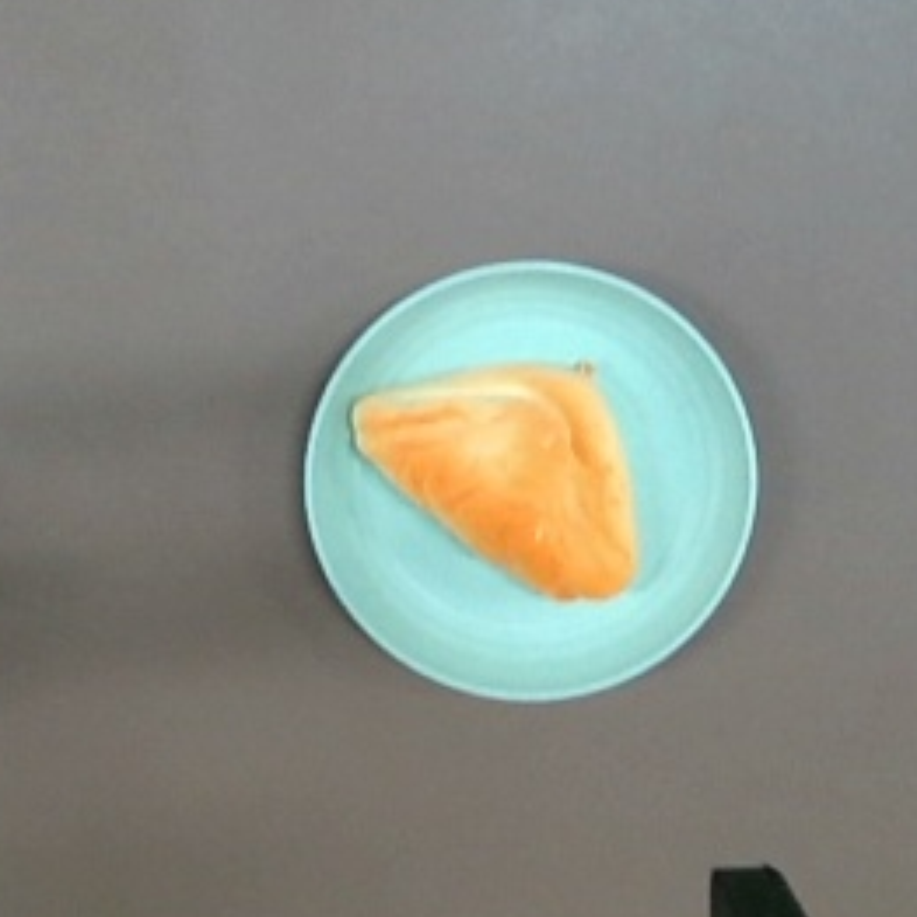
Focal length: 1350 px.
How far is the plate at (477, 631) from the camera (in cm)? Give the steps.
Physical size ≈ 20.0 cm
Edge pixels: (306, 481), (754, 481)
Size in pixels = 754 − 306 = 448 px
Depth = focal length × physical size ÷ size in pixels = 1350 × 20.0 ÷ 448 = 60.3 cm
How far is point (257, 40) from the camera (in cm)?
59.2
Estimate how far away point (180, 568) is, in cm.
63.5
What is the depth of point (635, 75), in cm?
58.7
